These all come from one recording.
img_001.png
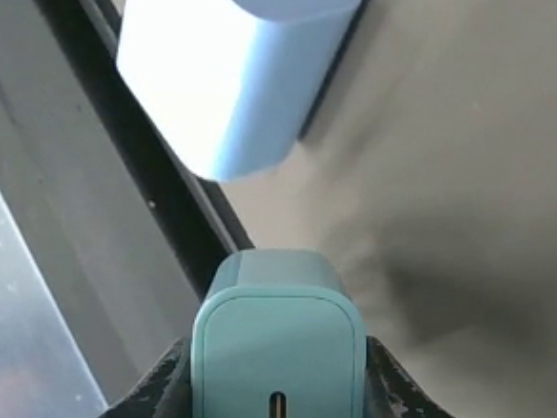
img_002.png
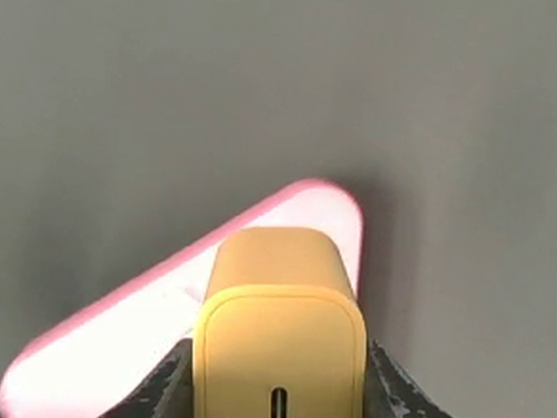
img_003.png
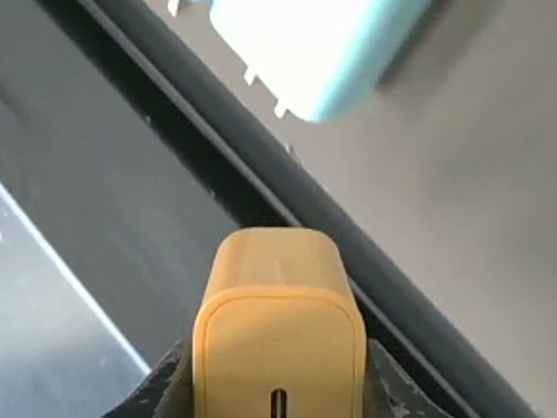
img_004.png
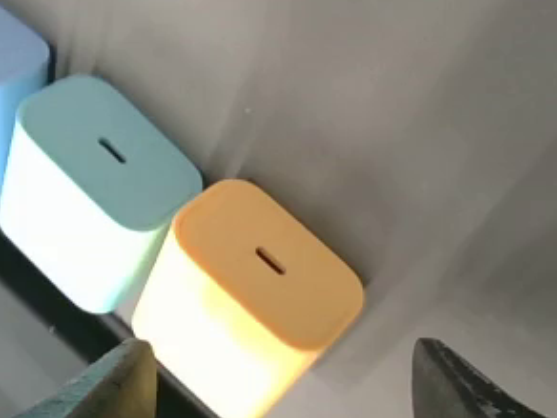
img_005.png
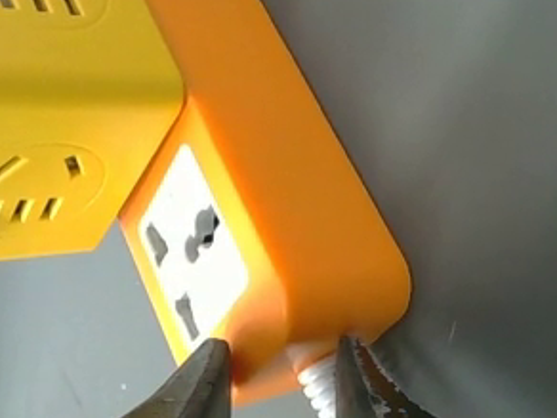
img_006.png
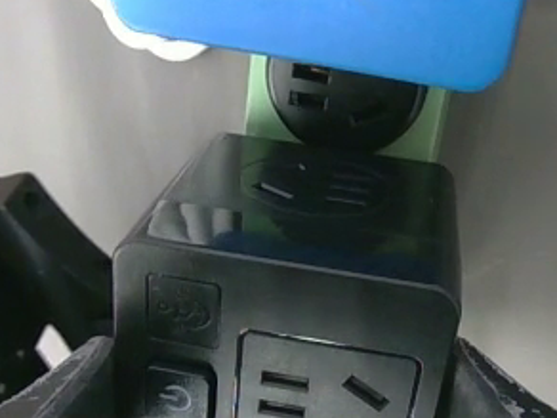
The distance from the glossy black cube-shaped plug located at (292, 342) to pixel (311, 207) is three centimetres.
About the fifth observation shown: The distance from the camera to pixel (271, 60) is sixteen centimetres.
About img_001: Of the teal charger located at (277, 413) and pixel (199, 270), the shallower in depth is the teal charger located at (277, 413).
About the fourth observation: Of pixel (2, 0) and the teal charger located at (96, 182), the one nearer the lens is the teal charger located at (96, 182).
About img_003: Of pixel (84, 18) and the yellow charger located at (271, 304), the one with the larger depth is pixel (84, 18).
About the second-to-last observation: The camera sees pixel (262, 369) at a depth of fourteen centimetres.
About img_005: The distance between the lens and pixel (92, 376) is twenty-nine centimetres.
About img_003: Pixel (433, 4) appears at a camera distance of seventeen centimetres.
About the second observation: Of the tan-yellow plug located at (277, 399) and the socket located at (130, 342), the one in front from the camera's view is the tan-yellow plug.
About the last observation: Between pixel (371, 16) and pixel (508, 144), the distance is nine centimetres.
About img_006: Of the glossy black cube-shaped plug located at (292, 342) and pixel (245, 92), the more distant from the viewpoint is pixel (245, 92).
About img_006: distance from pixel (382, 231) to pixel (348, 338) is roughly two centimetres
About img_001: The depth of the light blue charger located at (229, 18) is thirteen centimetres.
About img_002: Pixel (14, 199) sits thirty-seven centimetres from the camera.
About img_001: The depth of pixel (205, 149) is fifteen centimetres.
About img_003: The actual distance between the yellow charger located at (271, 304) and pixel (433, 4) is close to nine centimetres.
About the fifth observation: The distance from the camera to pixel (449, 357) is fourteen centimetres.
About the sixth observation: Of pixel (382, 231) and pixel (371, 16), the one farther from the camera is pixel (382, 231).
